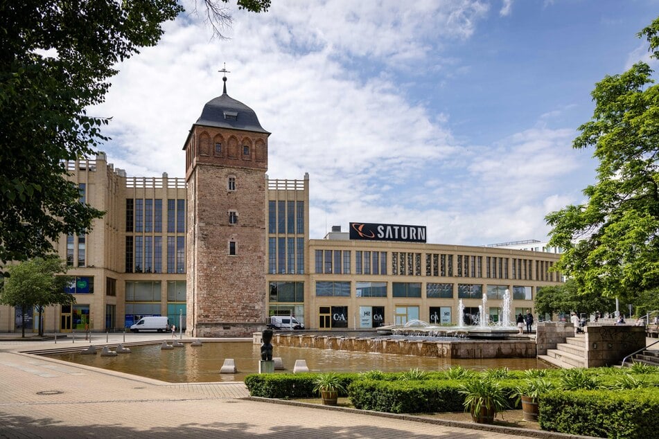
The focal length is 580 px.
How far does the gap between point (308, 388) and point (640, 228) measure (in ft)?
33.0

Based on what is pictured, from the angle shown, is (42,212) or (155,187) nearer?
(42,212)

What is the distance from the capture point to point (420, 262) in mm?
74500

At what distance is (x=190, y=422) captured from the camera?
10.3m

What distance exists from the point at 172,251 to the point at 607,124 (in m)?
57.3

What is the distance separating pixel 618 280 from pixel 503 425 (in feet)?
29.8

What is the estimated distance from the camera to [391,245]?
73000 mm

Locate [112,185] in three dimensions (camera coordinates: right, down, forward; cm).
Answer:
(-2432, -385, 6531)

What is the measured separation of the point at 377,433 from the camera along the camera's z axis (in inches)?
365

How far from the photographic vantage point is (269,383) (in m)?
13.3

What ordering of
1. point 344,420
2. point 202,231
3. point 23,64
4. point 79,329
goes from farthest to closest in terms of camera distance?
point 79,329 > point 202,231 > point 344,420 > point 23,64

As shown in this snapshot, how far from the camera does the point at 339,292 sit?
70312 millimetres

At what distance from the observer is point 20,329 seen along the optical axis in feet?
196

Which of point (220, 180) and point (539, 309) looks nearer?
point (220, 180)

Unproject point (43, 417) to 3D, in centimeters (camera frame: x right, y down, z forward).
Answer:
(-535, 370, 1089)

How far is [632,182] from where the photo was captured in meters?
18.2

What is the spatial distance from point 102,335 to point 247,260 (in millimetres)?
15456

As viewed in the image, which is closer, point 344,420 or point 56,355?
point 344,420

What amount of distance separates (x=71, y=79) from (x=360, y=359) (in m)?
18.0

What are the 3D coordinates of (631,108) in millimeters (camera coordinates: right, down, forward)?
(9571, -3523, 18453)

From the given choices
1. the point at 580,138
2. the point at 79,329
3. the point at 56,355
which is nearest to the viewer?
the point at 580,138

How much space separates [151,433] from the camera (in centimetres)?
932

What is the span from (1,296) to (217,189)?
62.4 ft
